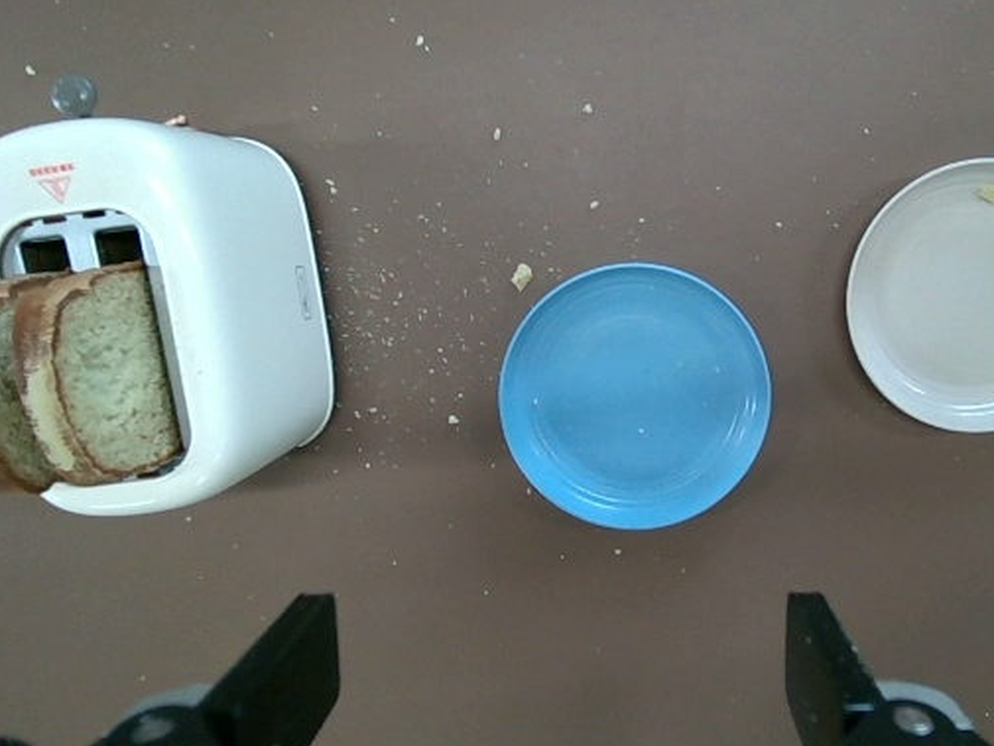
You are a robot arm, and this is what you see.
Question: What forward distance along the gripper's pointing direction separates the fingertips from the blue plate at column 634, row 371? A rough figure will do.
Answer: About 41 cm along the axis.

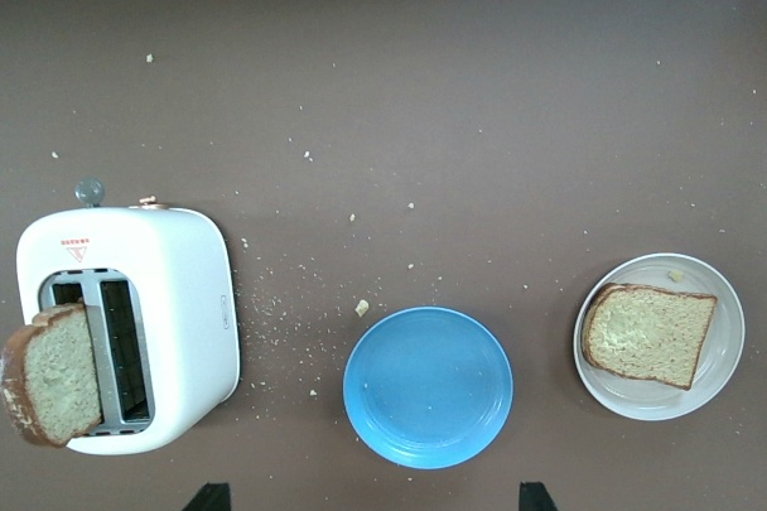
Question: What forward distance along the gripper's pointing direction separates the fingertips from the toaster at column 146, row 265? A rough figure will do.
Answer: About 25 cm along the axis.

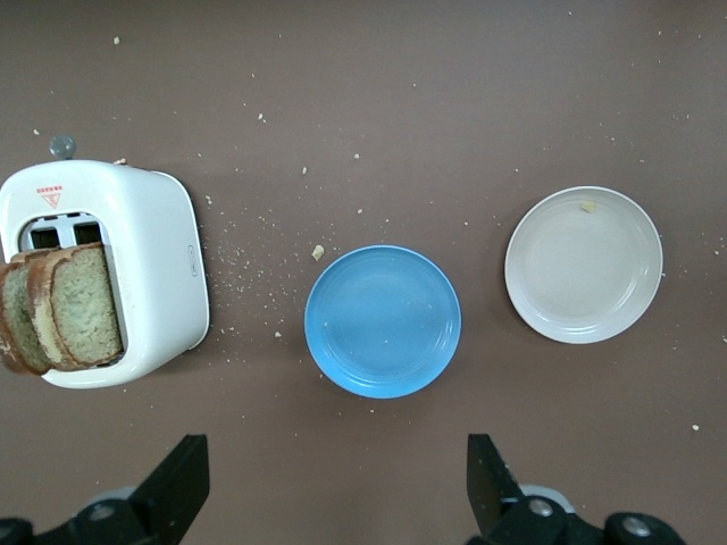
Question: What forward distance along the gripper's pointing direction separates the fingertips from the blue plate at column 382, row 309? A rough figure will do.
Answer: About 41 cm along the axis.

